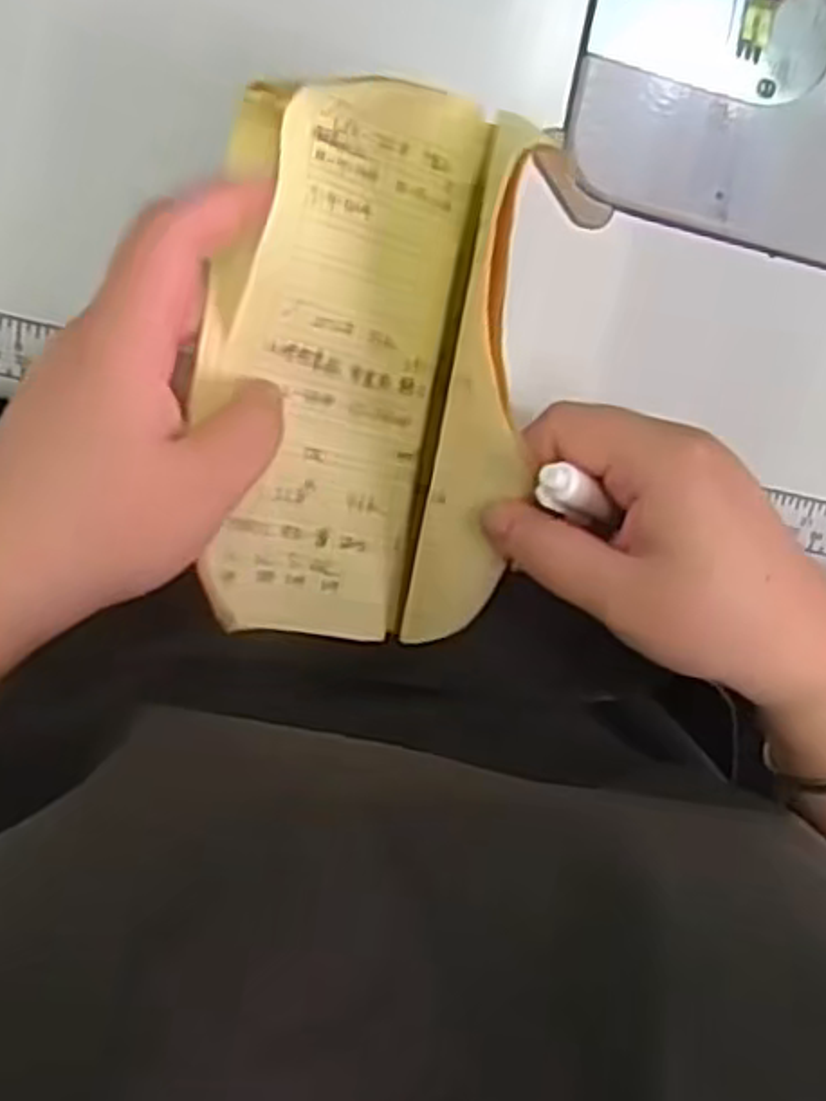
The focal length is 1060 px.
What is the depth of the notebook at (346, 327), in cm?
35.2
